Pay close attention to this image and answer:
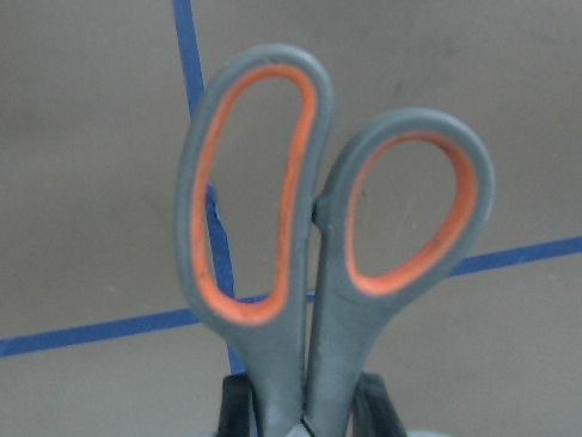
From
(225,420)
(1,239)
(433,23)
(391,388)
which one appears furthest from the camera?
(391,388)

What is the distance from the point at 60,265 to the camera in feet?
0.99

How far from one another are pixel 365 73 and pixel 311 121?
0.617 ft

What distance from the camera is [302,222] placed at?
0.446 ft

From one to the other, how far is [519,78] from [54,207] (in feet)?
0.90

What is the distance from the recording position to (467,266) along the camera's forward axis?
1.108 ft

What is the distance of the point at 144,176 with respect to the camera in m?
0.30

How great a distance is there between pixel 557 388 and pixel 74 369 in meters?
0.29

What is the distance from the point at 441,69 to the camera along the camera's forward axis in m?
0.32

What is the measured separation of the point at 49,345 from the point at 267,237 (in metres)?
0.14

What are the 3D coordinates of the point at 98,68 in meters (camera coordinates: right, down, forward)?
(-0.104, -0.081, 0.293)

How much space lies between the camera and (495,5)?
1.060 feet

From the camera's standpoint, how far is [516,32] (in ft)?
1.07

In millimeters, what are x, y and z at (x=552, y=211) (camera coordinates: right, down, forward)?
(157, -4, 342)

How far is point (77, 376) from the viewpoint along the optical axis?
0.31 m

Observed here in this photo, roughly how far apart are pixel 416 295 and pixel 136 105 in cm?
21.0

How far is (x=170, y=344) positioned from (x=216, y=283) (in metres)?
0.04

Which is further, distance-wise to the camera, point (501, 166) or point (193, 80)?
point (501, 166)

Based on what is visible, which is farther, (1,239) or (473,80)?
(473,80)

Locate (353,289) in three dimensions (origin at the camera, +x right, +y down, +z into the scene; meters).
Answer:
(0.015, 0.018, 0.139)

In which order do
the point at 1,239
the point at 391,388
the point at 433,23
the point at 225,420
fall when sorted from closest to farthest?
1. the point at 225,420
2. the point at 1,239
3. the point at 433,23
4. the point at 391,388

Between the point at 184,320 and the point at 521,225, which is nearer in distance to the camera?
the point at 184,320

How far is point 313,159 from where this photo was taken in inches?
5.38
